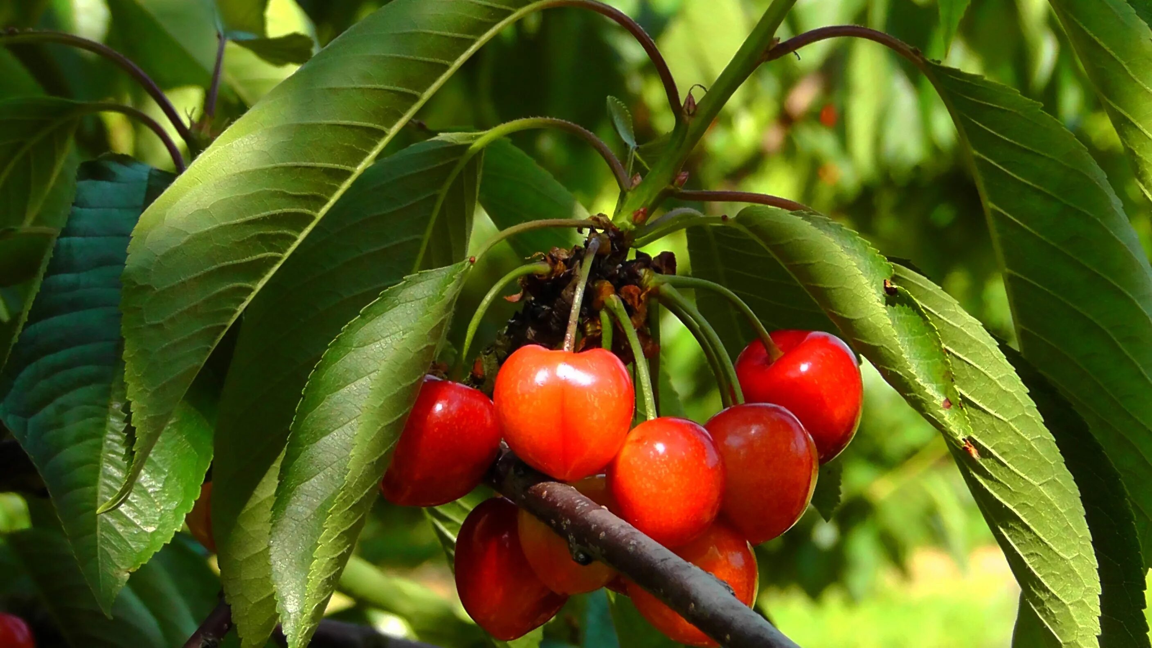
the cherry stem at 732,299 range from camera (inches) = 11.0
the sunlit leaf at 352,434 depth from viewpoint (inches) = 9.4
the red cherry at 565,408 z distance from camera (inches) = 9.6
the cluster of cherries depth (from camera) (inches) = 9.8
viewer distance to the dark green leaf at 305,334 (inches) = 11.0
